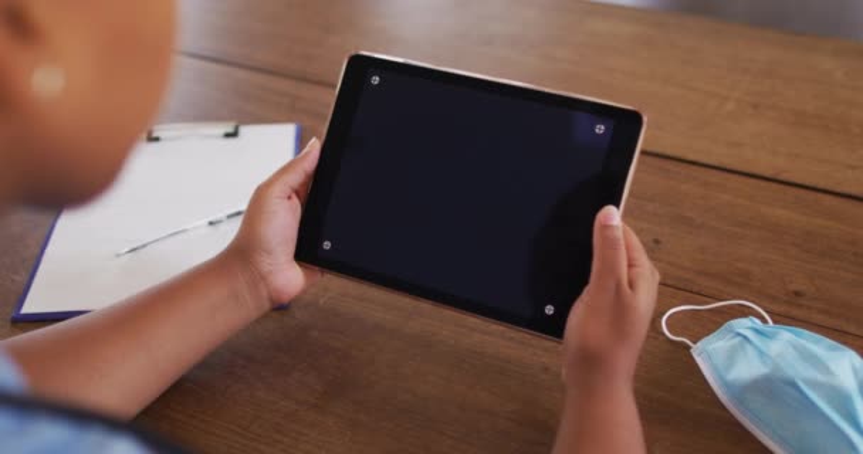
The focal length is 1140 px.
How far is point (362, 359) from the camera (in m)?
0.931
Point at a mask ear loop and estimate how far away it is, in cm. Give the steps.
Position in the image: (706, 308)
Opposite edges: (663, 325), (761, 308)
Size in pixels = sqrt((761 - 663)^2 + (325 - 308)^2) = 99 px
Real size ≈ 8.2 cm
Distance = focal length * real size / size in pixels = 1140 * 8.2 / 99 = 94.4 cm
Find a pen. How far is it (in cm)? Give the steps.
Position in the image: (183, 230)
Opposite edges: (115, 254), (244, 209)
Size in pixels = sqrt((244 - 115)^2 + (254 - 209)^2) = 137 px
Real size ≈ 12.6 cm
Distance = focal length * real size / size in pixels = 1140 * 12.6 / 137 = 104.8 cm
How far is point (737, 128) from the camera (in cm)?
113.6
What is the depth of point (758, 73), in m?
1.216
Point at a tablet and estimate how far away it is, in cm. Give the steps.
Position in the image: (464, 189)
Opposite edges: (314, 175), (620, 206)
Size in pixels = sqrt((620 - 314)^2 + (206 - 175)^2) = 308 px
Real size ≈ 25.1 cm
Distance = focal length * real size / size in pixels = 1140 * 25.1 / 308 = 92.9 cm
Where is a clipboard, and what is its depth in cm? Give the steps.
Position in the image: (154, 210)
Opposite edges: (12, 318), (298, 125)
Size in pixels = sqrt((298 - 12)^2 + (318 - 125)^2) = 345 px
Real size ≈ 32.2 cm
Distance = focal length * real size / size in pixels = 1140 * 32.2 / 345 = 106.4 cm
